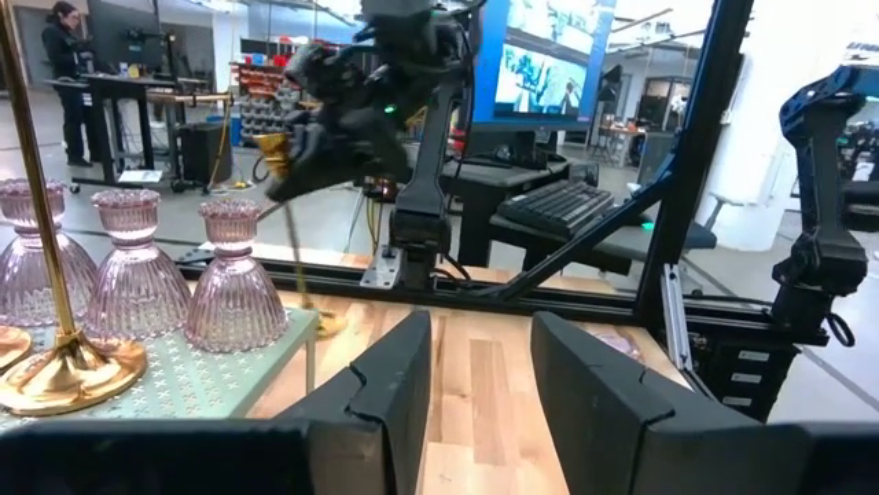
fingertips to the gold candlestick located at x=74, y=376 under 200 millimetres? Answer: Nope.
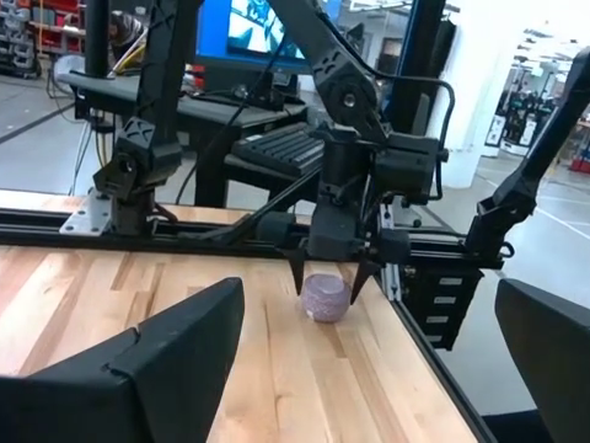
fingertips to the lilac patterned round cup under 150 millimetres? Answer: Nope.
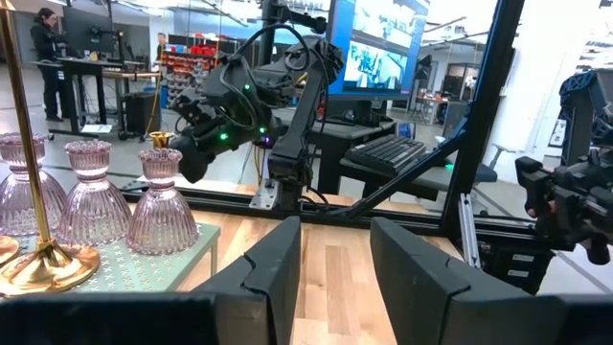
fingertips to the gold candlestick located at x=54, y=268 under 300 millimetres? Answer: Yep.
